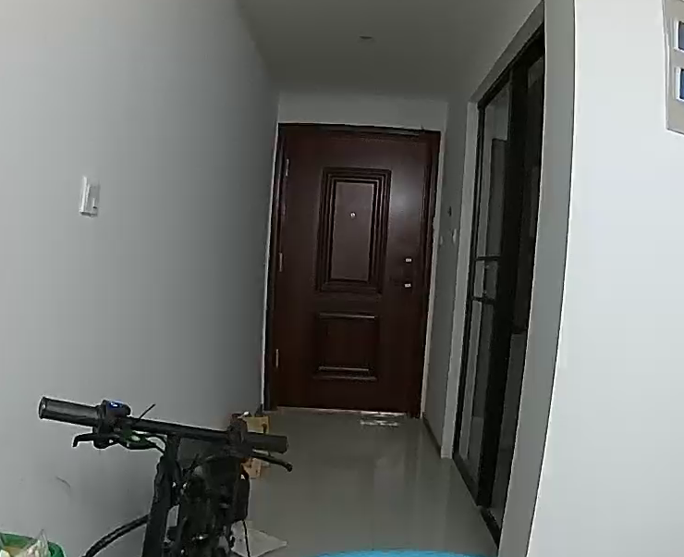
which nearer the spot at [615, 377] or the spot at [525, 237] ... The spot at [615, 377].
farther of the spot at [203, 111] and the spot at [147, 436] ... The spot at [203, 111].
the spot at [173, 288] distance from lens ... 2.08 metres.
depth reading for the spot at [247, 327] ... 3.60 metres.
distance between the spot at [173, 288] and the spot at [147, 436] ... 1.26 metres.
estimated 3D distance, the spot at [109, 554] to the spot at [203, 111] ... 1.74 metres.
